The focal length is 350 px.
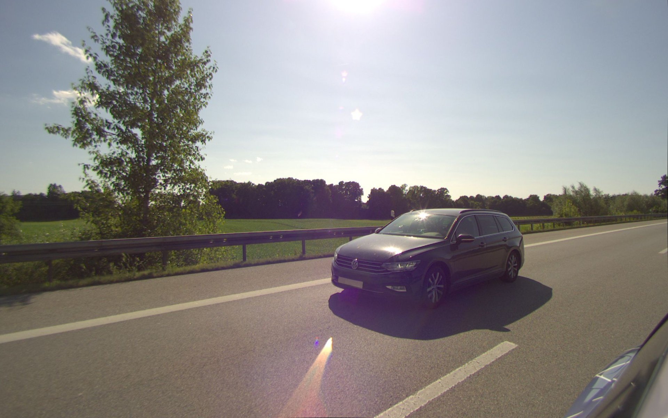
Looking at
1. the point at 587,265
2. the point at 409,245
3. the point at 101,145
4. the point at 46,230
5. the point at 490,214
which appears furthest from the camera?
the point at 46,230

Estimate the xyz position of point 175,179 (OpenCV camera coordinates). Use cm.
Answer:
(-489, -78, 1096)

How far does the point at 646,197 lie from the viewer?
6944 cm

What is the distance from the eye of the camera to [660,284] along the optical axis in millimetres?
6738

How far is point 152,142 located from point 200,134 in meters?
2.38

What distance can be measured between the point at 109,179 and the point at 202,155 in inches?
116

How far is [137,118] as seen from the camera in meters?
10.2

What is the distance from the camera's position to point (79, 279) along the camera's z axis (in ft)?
29.5

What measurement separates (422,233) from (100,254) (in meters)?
6.26

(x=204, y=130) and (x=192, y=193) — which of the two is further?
(x=204, y=130)

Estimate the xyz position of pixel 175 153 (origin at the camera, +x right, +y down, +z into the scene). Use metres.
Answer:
(-4.73, -1.53, 10.58)

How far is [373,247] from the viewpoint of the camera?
19.3 ft

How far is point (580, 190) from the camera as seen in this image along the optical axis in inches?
1953

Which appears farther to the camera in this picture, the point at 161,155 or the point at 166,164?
the point at 166,164

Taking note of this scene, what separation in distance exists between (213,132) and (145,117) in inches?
105

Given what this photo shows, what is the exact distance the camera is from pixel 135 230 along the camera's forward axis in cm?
1061

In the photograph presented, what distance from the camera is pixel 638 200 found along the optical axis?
6578cm

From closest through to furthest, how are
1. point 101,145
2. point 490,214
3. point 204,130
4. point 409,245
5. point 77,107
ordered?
point 409,245 < point 490,214 < point 77,107 < point 101,145 < point 204,130

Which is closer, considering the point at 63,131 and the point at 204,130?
the point at 63,131

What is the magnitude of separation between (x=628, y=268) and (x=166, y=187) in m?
12.7

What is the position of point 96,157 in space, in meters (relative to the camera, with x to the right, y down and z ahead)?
(-7.10, -1.40, 10.54)

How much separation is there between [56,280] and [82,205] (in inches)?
109

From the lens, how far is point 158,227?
35.1ft
